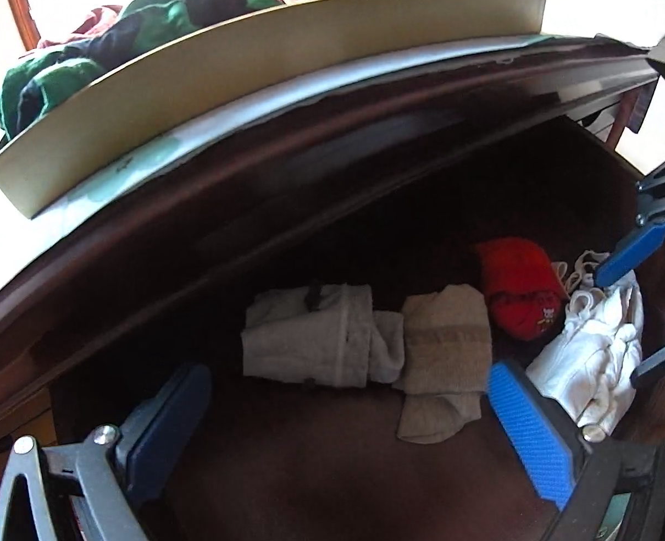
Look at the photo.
1. Estimate how far the shallow tan tray at (248, 61) lies from the drawer floor at (331, 496) in the physical scene. Give it in metres. Answer in JSON.
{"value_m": 0.194}
2. Given the shallow tan tray at (248, 61) and the drawer floor at (331, 496), return the one farther from the camera. Answer in JSON.
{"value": "drawer floor"}
3. Tell which is farther away: the spot at (417, 452) or the spot at (516, 376). Answer in JSON.
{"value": "spot at (417, 452)"}
4. Given the spot at (196, 240) and the spot at (323, 514), return the one farther from the camera. Answer in JSON.
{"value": "spot at (323, 514)"}
5. If I'm looking through this camera, how far away is the spot at (532, 93) (metres)? Answer in JSON.
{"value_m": 0.129}
6. Find the depth of the spot at (473, 69). Give it in metres. Answer in JSON.
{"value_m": 0.105}
7. What's the z-distance of the spot at (535, 114) from the camera (metres)? Answer in JSON.
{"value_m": 0.148}
8. how far away is the spot at (417, 452) from the spot at (323, 514)
Give it in metres. Answer in JSON.
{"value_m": 0.059}
